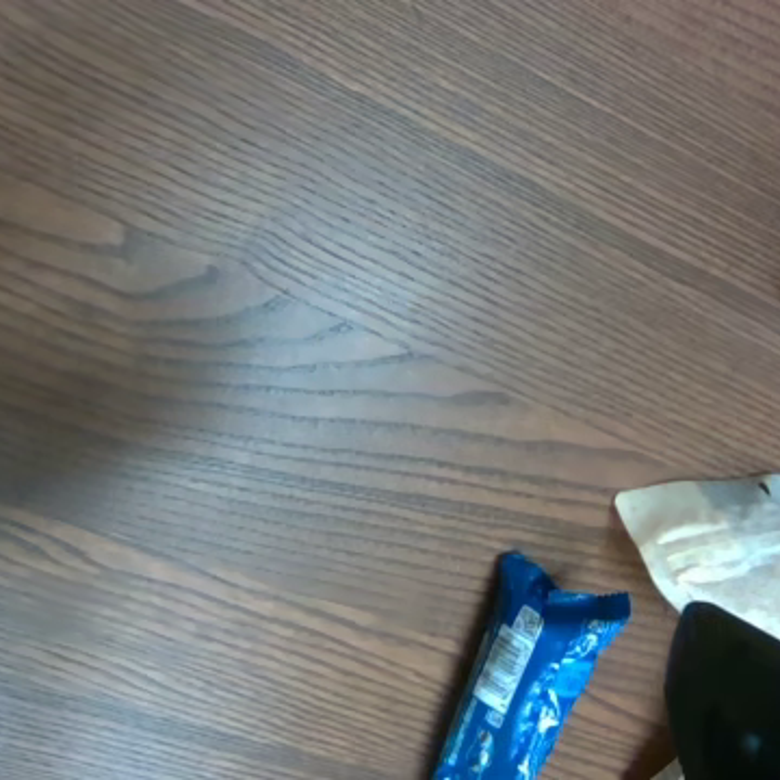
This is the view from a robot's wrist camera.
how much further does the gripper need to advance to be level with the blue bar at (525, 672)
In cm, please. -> 15 cm.
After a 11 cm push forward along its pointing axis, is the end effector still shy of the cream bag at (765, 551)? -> Yep.
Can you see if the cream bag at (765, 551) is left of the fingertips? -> Nope.
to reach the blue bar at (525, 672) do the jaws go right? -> Yep.
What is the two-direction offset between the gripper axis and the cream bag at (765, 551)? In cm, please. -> 25 cm right; 17 cm down.
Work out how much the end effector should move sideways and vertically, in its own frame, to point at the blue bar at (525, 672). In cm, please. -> 10 cm right; 18 cm down.
